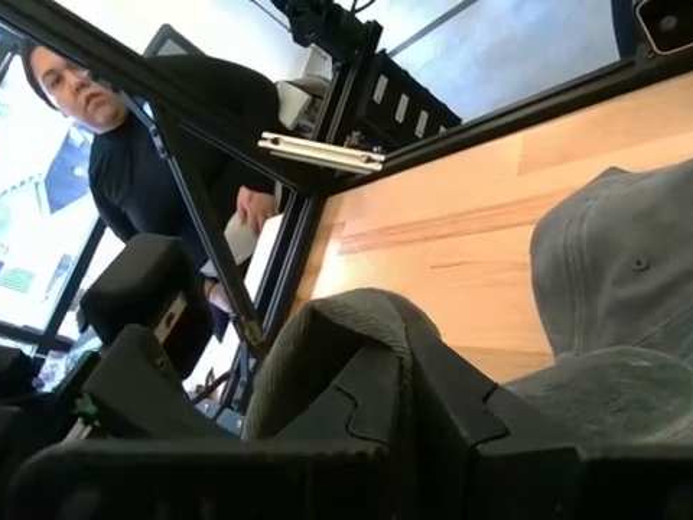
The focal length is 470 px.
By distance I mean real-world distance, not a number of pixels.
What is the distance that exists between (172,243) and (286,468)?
178 mm

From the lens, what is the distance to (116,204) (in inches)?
48.71

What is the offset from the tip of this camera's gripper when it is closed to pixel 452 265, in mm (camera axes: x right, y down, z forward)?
(77, -16, 285)

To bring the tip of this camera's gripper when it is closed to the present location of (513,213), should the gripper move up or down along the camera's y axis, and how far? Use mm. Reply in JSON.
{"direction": "up", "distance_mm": 57}

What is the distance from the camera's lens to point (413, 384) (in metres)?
0.082

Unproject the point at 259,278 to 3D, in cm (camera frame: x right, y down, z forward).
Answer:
(-11.9, 2.5, 64.4)

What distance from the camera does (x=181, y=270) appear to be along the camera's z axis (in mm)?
198

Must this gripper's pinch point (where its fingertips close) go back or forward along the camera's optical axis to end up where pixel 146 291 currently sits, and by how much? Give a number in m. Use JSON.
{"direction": "forward", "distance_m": 0.071}

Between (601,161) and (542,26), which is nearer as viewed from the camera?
(601,161)

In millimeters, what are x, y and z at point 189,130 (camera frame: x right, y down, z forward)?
(-178, -147, 536)

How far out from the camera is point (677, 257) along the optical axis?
22.9cm

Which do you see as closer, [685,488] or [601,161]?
[685,488]

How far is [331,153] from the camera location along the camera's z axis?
1.841 ft

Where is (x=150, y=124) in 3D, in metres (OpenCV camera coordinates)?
(-0.210, -0.145, 0.506)

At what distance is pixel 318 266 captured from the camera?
22.46 inches

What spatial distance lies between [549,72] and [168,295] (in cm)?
157.1

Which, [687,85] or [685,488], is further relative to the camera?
[687,85]

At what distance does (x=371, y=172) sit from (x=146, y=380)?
1.405ft

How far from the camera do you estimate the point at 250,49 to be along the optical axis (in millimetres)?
3049

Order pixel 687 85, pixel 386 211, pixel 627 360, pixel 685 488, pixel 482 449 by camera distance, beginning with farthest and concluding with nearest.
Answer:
pixel 386 211
pixel 687 85
pixel 627 360
pixel 482 449
pixel 685 488

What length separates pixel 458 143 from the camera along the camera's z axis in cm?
44.6

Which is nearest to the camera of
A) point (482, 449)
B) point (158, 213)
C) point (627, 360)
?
point (482, 449)

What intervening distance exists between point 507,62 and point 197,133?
144.5 cm

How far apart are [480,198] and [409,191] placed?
103 millimetres

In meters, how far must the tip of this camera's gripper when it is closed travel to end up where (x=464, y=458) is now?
0.047

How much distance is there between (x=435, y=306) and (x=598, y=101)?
0.198m

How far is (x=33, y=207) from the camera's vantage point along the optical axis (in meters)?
2.912
